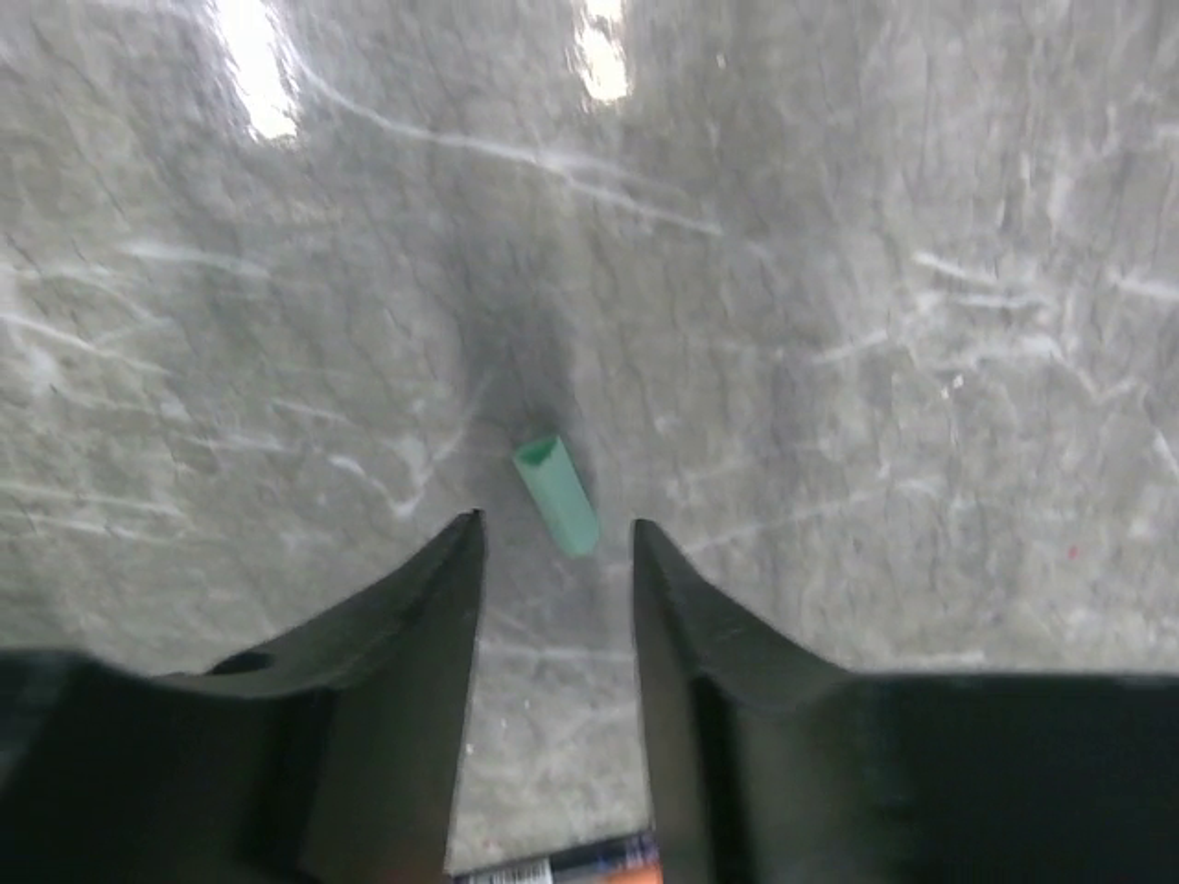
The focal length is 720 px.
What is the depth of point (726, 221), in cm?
16.0
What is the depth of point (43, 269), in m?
0.145
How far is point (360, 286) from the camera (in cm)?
15.6
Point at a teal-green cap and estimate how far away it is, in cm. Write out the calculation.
Position in the image: (553, 494)
Edge pixels: (537, 507), (583, 485)
Size in pixels = √((583 − 537)² + (507 − 485)²) = 51 px
Physical size ≈ 1.3 cm
Distance from the camera = focal length × physical size / size in pixels = 720 × 1.3 / 51 = 18.4 cm
